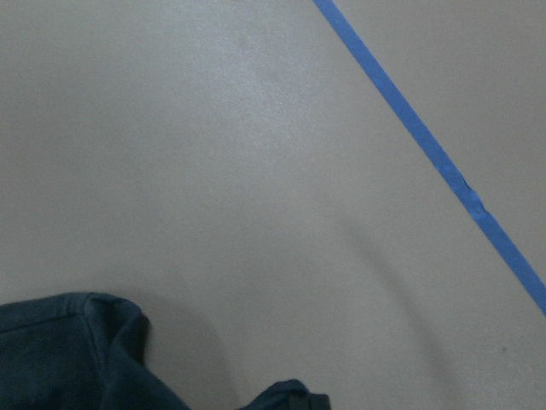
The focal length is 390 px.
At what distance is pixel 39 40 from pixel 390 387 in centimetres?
29.8

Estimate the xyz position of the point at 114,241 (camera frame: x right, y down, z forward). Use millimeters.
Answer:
(-92, 22, 227)

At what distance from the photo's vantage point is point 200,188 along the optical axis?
23.2cm

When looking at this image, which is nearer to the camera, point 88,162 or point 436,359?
point 436,359

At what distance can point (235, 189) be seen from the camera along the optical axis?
23.1cm

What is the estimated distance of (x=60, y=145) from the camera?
24.1 cm

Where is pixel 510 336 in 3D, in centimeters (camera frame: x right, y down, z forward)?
(12.5, 7.0, 20.7)

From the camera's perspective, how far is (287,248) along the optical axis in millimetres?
223

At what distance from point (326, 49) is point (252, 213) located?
0.113 meters

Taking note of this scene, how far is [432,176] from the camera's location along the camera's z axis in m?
0.227

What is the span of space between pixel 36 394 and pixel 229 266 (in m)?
0.123

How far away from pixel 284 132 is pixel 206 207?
0.065 meters

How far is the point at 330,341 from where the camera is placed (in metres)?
0.211

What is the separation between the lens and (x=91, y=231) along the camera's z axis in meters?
0.229

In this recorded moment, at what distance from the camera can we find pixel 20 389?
0.212 m

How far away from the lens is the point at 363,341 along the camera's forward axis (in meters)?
0.211

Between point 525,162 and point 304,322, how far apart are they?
15.5cm

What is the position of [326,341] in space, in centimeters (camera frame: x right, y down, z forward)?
(2.8, 7.4, 21.1)

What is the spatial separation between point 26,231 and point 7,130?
0.219 ft

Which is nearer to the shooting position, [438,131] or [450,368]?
[450,368]
